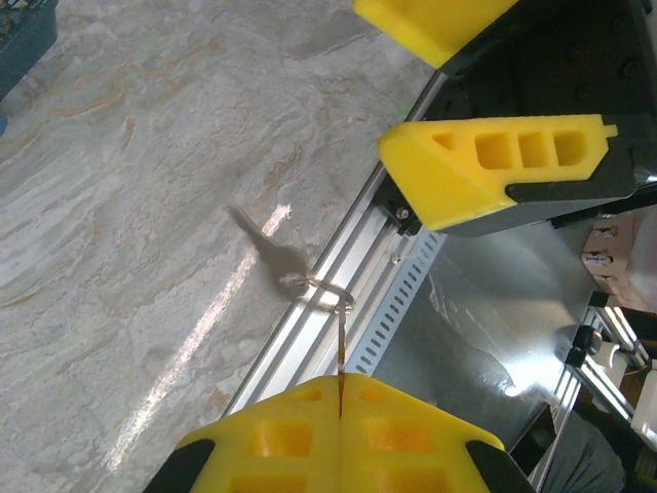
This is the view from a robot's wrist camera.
1. Less than 210 mm from the camera: is that where pixel 12,273 is?
No
2. Okay, pixel 50,71 versus pixel 290,111: which one's closer to the camera?
pixel 50,71
3. What's the z-distance of pixel 263,439 from the camera, in mm?
71
4. camera to pixel 218,185 distance pls
I need it in mm.
340
5. Estimate the camera's range to pixel 515,310. I need it in mm.
591
6. Tell me how far it is between pixel 50,71 and pixel 290,111. I need it in mm.
183
7. Pixel 522,415: less than 300 mm from camera?
No
